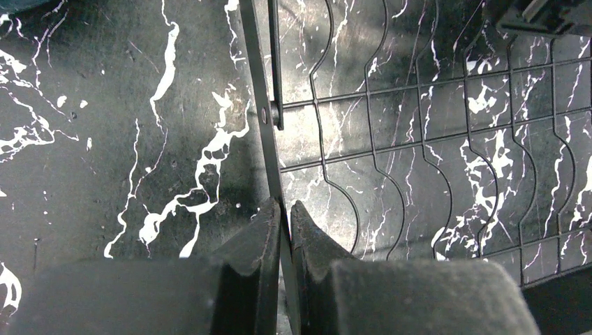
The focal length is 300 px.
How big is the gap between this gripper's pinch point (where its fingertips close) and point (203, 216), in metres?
0.08

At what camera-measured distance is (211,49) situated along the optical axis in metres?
0.19

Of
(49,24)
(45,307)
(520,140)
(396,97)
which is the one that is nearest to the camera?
(45,307)

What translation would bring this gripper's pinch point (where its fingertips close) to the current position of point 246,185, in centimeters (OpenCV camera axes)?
(-2.8, -0.8, 5.5)

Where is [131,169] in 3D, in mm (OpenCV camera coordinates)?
(-100, 0, 189)

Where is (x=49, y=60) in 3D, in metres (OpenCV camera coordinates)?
(-0.140, -0.064, 0.174)

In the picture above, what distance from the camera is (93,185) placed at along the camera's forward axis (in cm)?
18.6

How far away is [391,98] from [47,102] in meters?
0.22

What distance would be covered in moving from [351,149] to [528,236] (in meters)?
0.18

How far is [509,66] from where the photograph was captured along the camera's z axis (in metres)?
0.23

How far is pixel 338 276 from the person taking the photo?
33 millimetres

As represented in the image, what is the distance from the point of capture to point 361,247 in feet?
0.74

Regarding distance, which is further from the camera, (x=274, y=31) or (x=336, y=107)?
(x=336, y=107)

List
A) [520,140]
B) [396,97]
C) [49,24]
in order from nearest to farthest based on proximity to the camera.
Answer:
[49,24] → [396,97] → [520,140]

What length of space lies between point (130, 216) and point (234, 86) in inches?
4.20

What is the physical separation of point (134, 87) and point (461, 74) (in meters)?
0.23

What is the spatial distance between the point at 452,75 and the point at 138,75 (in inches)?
8.63

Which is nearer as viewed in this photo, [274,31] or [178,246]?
[274,31]

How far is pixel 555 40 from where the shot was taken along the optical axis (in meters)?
0.24

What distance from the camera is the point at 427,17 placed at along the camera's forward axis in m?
0.22

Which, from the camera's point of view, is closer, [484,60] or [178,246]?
[178,246]

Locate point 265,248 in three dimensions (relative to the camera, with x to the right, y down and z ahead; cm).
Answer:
(-0.7, 2.2, 8.7)

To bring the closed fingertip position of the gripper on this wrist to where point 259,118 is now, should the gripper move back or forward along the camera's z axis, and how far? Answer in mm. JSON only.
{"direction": "forward", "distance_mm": 45}

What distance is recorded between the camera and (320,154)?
21.2cm

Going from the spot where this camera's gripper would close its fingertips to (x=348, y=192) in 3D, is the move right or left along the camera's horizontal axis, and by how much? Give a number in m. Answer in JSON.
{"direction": "right", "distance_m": 0.045}

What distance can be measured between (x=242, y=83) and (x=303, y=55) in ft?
0.15

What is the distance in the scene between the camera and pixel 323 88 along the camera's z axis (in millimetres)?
207
